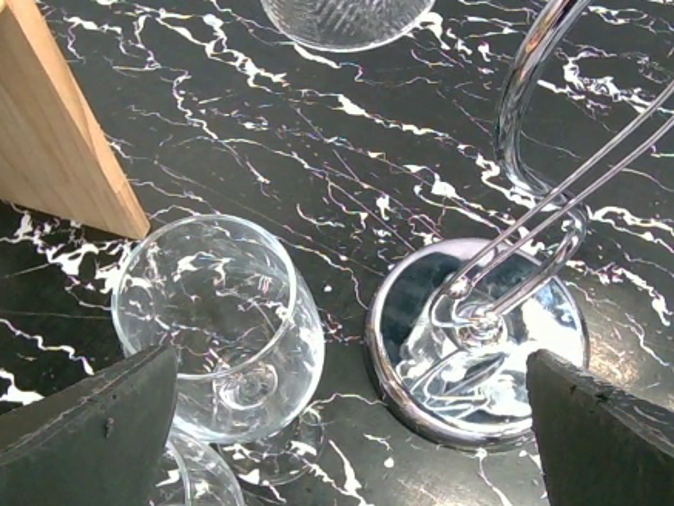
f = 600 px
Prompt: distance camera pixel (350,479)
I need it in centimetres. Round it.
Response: It's roughly 36cm from the lens.

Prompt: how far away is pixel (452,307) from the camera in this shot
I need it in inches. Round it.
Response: It's roughly 15in from the lens.

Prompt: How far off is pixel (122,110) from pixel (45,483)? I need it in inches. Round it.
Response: Somewhere around 18in.

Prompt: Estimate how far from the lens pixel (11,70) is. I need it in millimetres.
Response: Roughly 311mm.

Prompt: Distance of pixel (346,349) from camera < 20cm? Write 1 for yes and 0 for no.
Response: 0

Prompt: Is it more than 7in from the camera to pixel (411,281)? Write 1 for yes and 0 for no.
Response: 1

